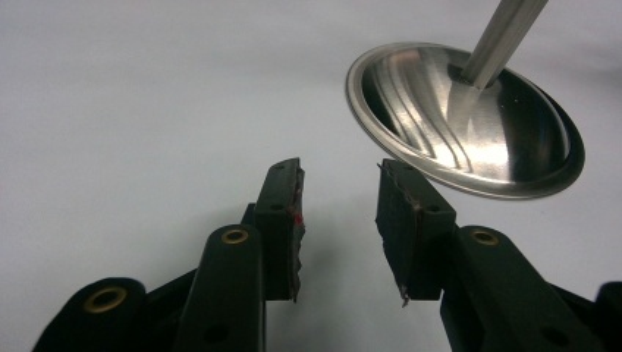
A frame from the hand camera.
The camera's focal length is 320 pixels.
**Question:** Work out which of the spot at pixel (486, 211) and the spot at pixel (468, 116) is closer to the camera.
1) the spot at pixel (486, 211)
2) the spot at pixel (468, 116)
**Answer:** 1)

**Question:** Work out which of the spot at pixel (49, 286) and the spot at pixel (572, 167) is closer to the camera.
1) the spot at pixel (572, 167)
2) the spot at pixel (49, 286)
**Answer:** 2)

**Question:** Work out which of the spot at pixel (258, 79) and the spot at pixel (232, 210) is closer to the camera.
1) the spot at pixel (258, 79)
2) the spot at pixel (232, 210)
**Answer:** 2)

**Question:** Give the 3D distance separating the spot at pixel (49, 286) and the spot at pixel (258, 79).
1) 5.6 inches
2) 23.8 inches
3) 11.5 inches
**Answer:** 1)

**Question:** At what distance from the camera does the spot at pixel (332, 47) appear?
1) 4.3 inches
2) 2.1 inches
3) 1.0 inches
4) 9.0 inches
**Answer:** 4)

